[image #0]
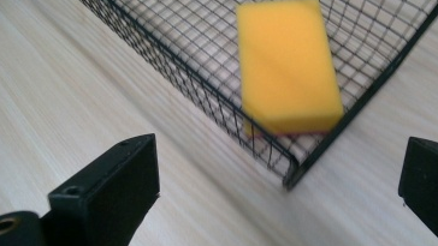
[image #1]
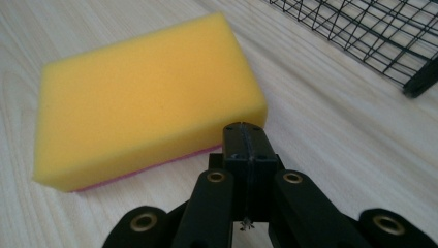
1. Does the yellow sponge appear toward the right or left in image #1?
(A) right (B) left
(B) left
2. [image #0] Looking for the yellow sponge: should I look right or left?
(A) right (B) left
(A) right
